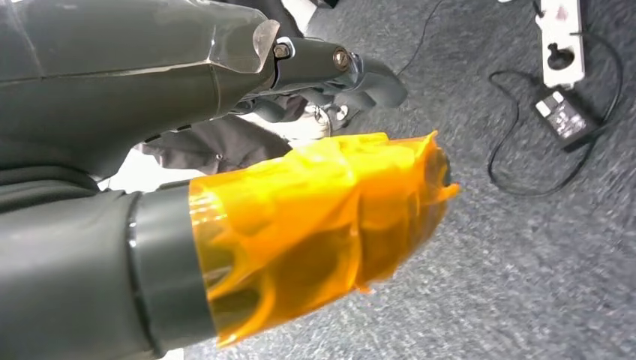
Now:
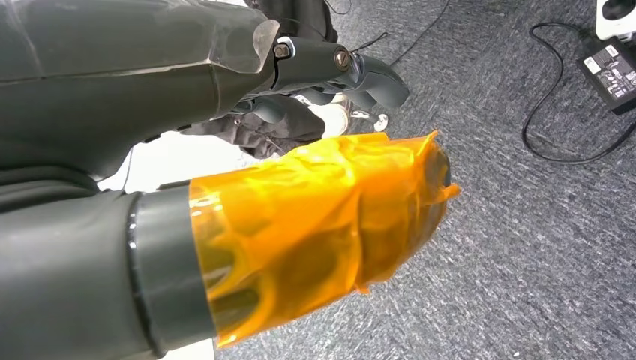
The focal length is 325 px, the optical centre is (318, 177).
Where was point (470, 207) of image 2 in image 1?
[444, 238]
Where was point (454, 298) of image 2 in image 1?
[432, 330]
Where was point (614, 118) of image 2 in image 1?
[565, 156]
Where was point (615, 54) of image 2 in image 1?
[561, 100]
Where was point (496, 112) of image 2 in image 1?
[464, 149]
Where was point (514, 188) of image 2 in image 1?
[483, 220]
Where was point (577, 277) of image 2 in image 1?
[543, 304]
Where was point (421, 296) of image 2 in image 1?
[400, 329]
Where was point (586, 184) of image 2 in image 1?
[546, 215]
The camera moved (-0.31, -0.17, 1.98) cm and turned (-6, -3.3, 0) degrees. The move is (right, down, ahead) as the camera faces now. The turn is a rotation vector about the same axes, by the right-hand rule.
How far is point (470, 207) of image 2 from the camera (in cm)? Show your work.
Match in image 1: (444, 238)
Lens distortion: small
Corrected for the turn = (444, 238) rotated by (6, 3.3, 0) degrees = (464, 204)
Parallax in x = 464 - 470 = -6 px, too small to triangulate
Depth ~ 58.6 cm
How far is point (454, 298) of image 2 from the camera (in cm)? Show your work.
Match in image 1: (432, 330)
Lens distortion: small
Corrected for the turn = (432, 330) rotated by (6, 3.3, 0) degrees = (448, 293)
Parallax in x = 448 - 454 = -6 px, too small to triangulate
Depth ~ 56.8 cm
